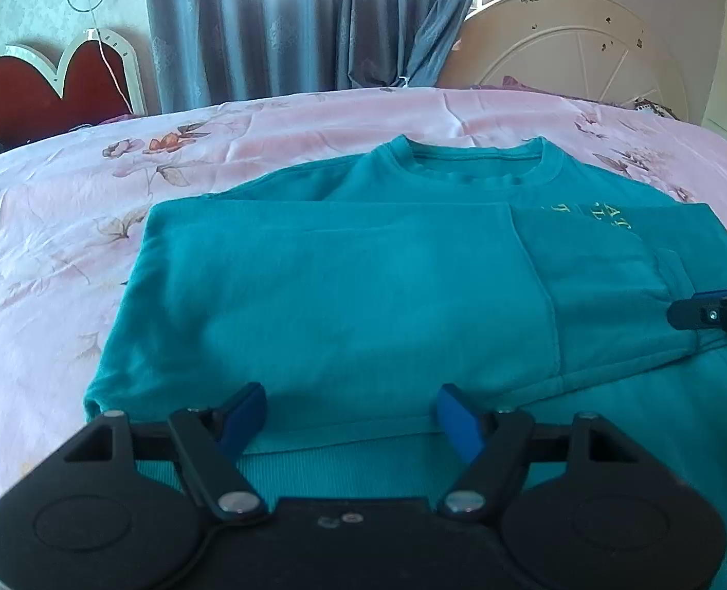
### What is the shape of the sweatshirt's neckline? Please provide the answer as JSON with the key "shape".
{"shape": "round"}

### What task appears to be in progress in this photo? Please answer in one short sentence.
A teal sweatshirt is being folded on a bed.

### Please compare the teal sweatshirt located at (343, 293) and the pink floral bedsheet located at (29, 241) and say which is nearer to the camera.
The teal sweatshirt, it seems.

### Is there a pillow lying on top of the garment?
No, there is not.

